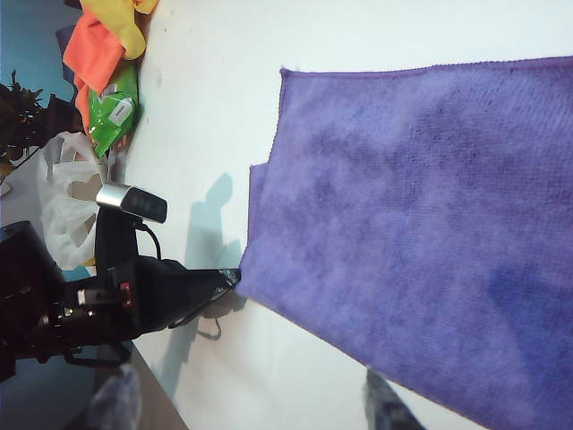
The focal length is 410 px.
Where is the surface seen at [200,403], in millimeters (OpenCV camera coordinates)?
(-92, 192, 414)

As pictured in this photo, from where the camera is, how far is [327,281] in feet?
0.88

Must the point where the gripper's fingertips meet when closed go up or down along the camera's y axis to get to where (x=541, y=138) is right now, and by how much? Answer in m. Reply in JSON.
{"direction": "up", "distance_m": 0.068}

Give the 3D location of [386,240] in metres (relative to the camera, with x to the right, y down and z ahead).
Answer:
(0.054, 0.015, 0.232)

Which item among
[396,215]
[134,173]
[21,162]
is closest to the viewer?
[396,215]

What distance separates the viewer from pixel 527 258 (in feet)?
0.56

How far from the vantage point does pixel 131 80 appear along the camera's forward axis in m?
0.70

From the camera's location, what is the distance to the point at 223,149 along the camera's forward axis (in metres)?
0.42

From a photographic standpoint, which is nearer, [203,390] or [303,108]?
[303,108]

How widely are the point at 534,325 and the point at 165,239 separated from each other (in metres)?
0.46

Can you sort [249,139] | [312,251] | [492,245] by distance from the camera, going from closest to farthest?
[492,245] < [312,251] < [249,139]

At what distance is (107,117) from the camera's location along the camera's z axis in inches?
26.61

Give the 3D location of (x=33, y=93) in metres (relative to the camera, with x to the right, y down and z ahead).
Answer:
(-0.516, -0.240, 0.816)

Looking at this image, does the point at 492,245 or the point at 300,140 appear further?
the point at 300,140

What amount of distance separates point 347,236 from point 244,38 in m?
0.24

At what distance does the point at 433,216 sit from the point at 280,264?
136 millimetres

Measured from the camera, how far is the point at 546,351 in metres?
0.16

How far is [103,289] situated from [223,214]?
134 mm

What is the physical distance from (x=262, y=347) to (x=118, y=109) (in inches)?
19.93

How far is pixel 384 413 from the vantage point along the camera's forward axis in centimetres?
9.4

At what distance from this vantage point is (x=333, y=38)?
0.28m

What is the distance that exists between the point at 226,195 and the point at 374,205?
0.652 ft

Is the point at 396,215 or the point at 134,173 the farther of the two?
the point at 134,173

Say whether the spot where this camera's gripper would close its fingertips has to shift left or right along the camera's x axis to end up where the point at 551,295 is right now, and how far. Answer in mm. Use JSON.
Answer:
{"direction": "right", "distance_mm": 110}

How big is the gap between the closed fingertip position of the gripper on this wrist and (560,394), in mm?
129

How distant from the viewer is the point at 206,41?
475 mm

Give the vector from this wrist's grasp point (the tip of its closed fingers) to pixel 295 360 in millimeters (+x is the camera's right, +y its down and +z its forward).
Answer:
(11, 68, 197)
